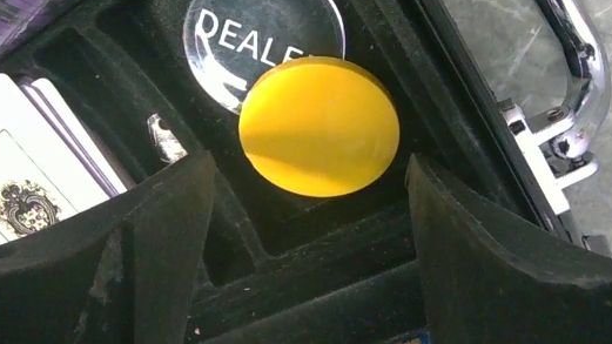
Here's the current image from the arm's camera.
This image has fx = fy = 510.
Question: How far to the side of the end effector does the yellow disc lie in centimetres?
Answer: right 0.4cm

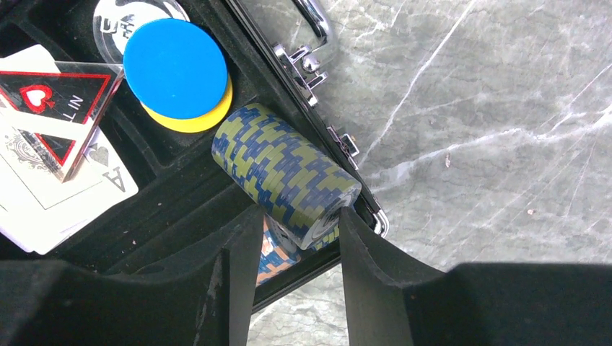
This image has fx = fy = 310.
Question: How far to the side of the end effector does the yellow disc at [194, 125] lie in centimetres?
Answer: left 6.0cm

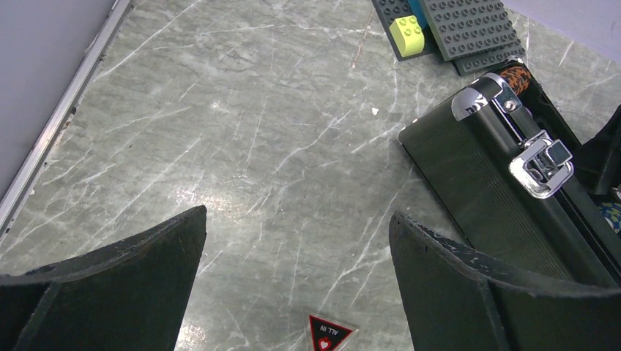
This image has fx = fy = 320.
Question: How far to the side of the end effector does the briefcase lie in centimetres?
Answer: right 11.3cm

